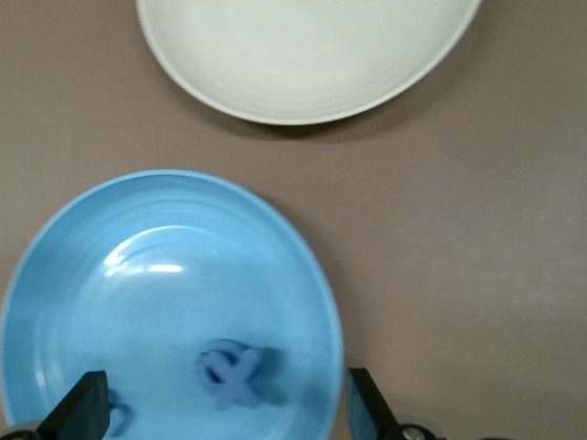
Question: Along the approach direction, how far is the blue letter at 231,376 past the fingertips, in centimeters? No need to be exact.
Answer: It's 6 centimeters.

